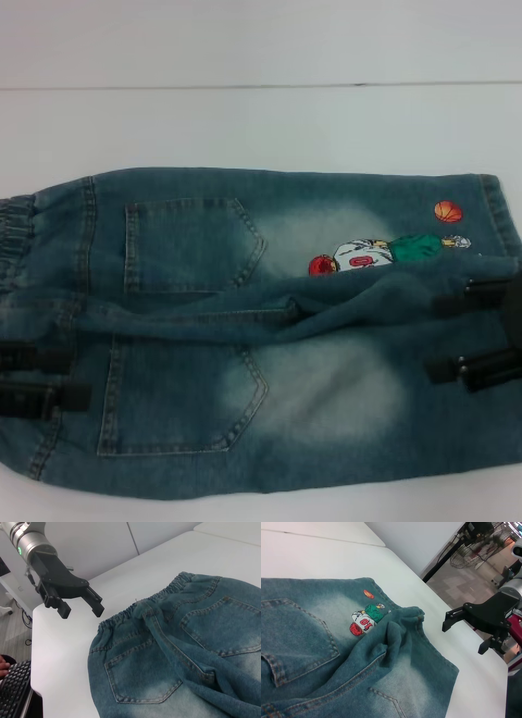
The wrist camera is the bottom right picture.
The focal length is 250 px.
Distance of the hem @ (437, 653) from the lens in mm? 518
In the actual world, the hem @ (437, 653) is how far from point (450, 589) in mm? 2914
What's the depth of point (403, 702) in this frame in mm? 354
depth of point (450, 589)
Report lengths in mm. 3301
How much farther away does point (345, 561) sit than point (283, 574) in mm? 183
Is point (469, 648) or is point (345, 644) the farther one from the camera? point (469, 648)
